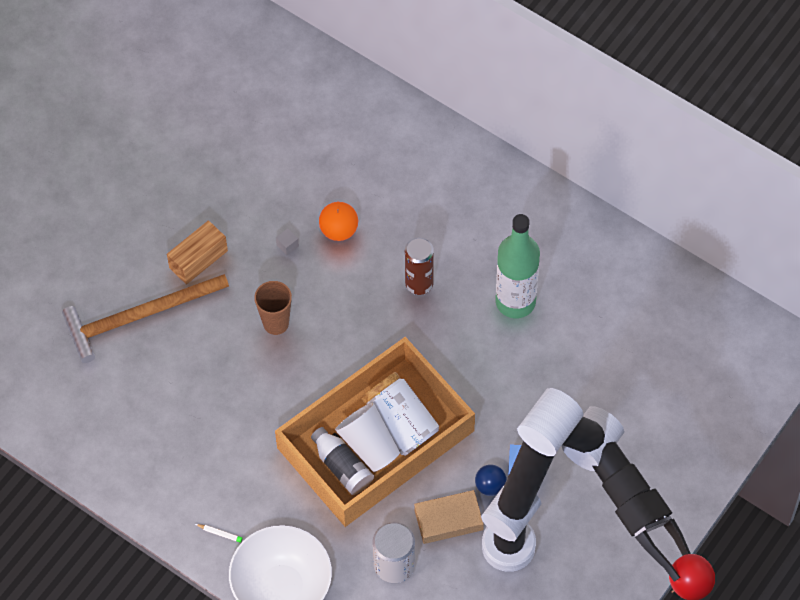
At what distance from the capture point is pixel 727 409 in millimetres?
4667

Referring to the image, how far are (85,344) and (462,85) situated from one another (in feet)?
2.852

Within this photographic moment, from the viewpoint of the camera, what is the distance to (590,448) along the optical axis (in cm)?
413.7

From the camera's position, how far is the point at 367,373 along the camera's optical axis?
4.645 metres

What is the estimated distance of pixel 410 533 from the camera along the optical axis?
444.1 centimetres

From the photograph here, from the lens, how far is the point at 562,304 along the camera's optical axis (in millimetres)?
4770

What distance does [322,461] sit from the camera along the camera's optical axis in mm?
4623

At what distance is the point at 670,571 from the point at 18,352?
134.8cm

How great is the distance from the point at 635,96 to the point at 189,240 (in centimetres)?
88.9

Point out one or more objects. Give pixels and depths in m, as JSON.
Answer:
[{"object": "cup", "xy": [369, 437], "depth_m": 4.509}, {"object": "can", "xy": [394, 552], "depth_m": 4.425}]

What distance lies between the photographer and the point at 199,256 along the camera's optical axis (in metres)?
4.761

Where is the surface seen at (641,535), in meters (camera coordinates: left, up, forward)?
(-0.388, -0.378, 4.103)

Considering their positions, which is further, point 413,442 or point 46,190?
point 46,190

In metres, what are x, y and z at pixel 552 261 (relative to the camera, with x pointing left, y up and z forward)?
(-0.287, 0.073, 4.813)

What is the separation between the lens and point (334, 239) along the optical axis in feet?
15.769

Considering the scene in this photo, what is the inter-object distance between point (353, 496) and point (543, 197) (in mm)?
715
